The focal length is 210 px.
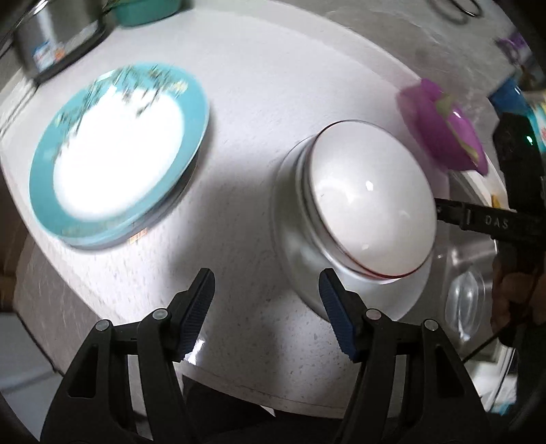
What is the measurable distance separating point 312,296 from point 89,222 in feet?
0.651

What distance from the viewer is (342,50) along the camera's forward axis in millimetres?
317

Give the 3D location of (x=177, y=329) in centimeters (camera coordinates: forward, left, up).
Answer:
(6.2, 3.2, -3.6)

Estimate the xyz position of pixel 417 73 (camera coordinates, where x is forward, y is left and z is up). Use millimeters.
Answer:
(293, -338, 340)

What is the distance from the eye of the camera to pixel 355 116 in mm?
251

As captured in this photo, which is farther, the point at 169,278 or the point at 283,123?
the point at 283,123

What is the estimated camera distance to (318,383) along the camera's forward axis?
0.487 feet

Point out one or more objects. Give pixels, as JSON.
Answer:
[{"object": "teal-rimmed plate", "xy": [115, 153]}, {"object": "pot", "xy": [51, 37]}]

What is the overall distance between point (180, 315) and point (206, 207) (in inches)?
4.60

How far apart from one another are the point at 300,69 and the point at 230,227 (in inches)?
10.41

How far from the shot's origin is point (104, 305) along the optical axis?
126 millimetres

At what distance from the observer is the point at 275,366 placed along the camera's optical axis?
0.147m

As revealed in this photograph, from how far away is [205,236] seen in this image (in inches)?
6.53

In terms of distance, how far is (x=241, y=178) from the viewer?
0.623ft

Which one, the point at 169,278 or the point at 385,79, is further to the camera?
the point at 385,79

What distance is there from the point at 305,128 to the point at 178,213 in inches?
6.52

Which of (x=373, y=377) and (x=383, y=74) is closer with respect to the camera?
(x=373, y=377)

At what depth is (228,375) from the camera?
136 millimetres
